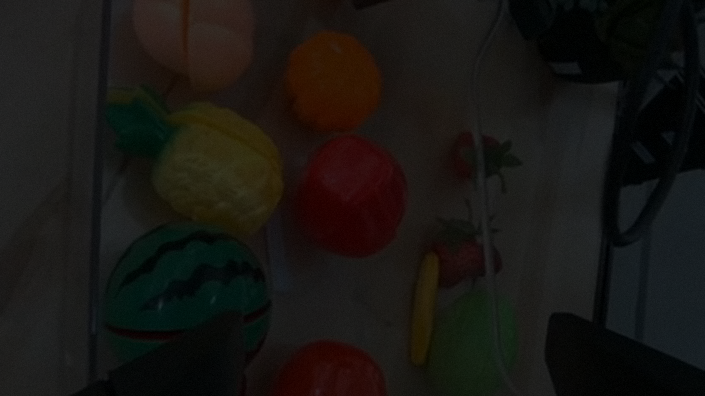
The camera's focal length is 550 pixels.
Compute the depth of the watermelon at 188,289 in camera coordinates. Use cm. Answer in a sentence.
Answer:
In this image, the depth of the watermelon at 188,289 is roughly 18.2cm.
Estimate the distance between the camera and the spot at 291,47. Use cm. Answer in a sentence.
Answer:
The camera sees the spot at 291,47 at a depth of 31.0cm.
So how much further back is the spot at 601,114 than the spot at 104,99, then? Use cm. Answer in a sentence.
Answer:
The depth gap between the spot at 104,99 and the farther spot at 601,114 is 29.0cm.
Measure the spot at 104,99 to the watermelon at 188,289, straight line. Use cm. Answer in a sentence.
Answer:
The Euclidean distance from the spot at 104,99 to the watermelon at 188,289 measures 10.7cm.
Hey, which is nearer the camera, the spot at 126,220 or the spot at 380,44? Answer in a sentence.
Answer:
Comparing how far the spot at 126,220 and the spot at 380,44 are from the camera, the nearer is the spot at 126,220.
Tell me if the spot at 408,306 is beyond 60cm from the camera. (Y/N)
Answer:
N
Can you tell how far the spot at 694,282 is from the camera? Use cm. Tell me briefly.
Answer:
The spot at 694,282 appears at a camera distance of 276.0cm.
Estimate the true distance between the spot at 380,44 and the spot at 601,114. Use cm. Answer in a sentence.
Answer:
The straight-line distance between the spot at 380,44 and the spot at 601,114 is 28.1cm.
